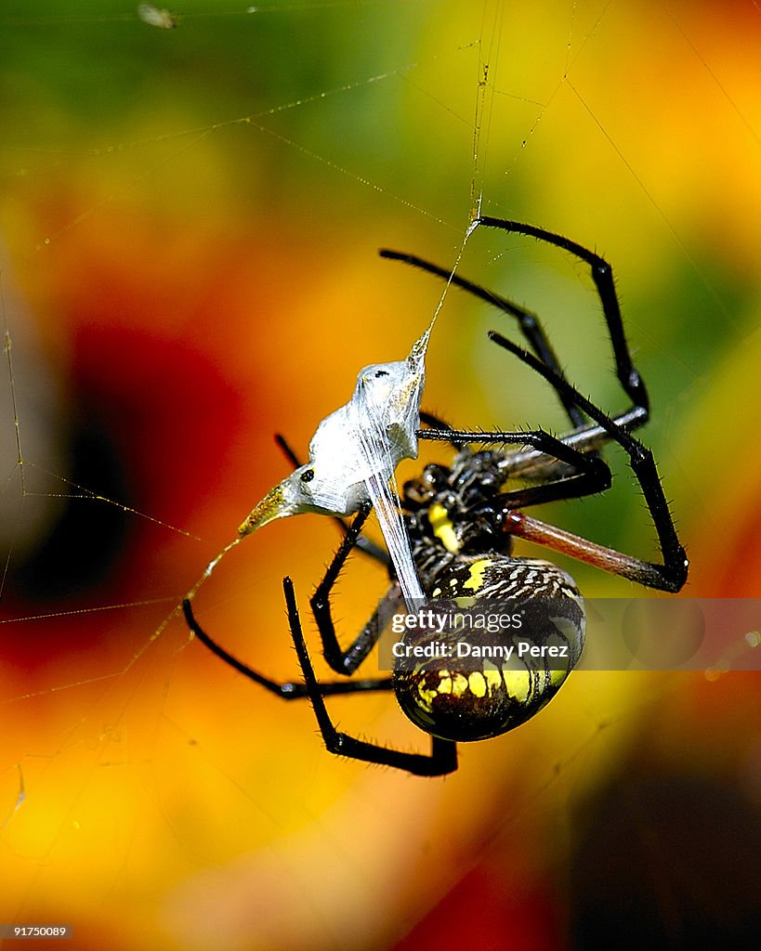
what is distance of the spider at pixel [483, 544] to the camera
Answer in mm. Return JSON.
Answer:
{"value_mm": 86}
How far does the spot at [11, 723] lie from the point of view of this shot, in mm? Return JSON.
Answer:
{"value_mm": 85}
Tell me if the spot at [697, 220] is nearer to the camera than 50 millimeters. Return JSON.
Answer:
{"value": false}
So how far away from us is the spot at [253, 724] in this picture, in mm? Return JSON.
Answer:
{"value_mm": 93}
